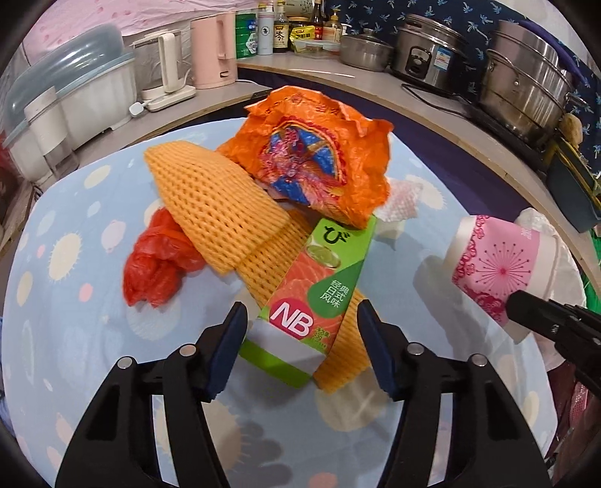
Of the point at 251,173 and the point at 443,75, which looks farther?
the point at 443,75

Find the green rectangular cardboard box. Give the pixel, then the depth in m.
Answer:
[316,297], 0.118 m

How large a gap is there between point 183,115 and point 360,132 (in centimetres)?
45.4

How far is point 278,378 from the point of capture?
0.102 m

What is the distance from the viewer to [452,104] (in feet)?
1.643

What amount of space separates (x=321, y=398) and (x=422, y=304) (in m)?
0.112

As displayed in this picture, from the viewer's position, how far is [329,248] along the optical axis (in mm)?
140

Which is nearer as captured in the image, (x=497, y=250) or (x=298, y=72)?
(x=497, y=250)

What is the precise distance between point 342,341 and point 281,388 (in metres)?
0.051

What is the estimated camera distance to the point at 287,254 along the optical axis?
0.166m

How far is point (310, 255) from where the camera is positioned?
5.25 inches

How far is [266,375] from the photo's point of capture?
0.430 feet

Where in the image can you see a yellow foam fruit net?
[210,210]

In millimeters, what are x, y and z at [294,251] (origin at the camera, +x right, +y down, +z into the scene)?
(-5, 6, 168)

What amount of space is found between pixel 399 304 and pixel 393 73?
807 mm

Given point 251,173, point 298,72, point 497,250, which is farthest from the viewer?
point 298,72

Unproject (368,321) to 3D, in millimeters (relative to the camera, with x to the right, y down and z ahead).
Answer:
(30, 35, 97)

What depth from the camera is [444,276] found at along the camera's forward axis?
190 mm

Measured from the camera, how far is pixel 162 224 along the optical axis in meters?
0.151
